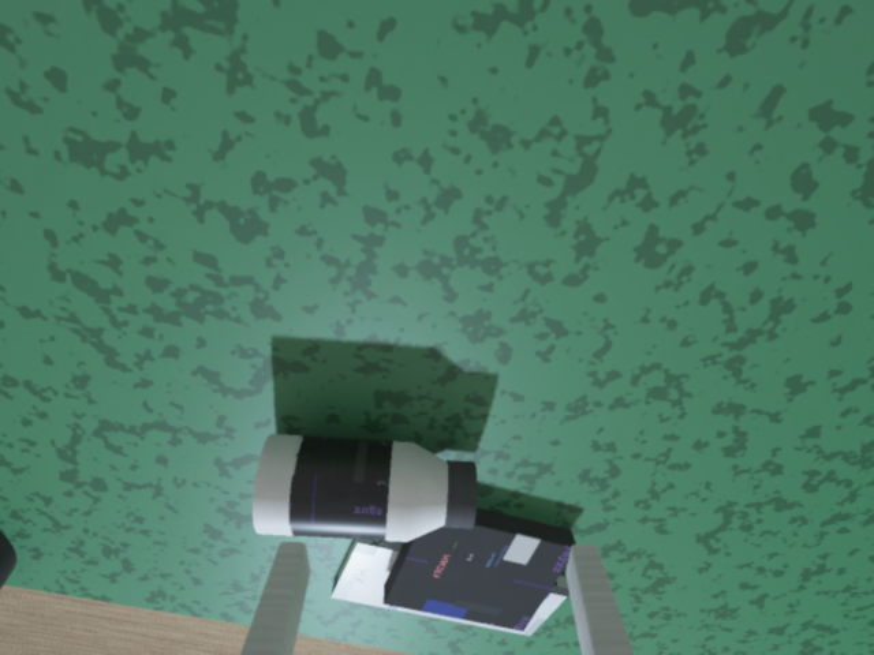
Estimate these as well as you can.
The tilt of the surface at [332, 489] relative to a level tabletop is 49°.
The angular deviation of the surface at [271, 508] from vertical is 66°.
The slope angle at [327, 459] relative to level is 83°.
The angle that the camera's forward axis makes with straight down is 36°.
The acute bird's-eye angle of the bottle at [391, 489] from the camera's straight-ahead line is 85°.
